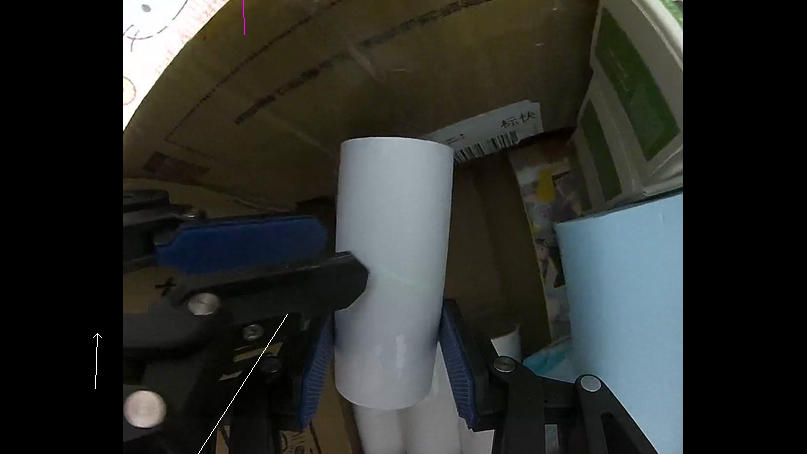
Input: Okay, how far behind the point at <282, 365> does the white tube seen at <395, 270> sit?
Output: approximately 2.2 centimetres
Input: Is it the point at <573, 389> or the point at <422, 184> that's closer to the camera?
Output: the point at <573, 389>
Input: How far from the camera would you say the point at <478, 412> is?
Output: approximately 6.3 centimetres
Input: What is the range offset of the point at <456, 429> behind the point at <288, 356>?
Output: approximately 9.2 centimetres
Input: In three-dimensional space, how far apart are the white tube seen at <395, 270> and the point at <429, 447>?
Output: approximately 16.2 centimetres
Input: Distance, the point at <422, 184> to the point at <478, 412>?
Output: approximately 6.7 centimetres
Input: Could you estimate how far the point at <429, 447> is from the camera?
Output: approximately 17.1 centimetres
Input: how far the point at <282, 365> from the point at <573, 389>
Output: approximately 8.3 centimetres
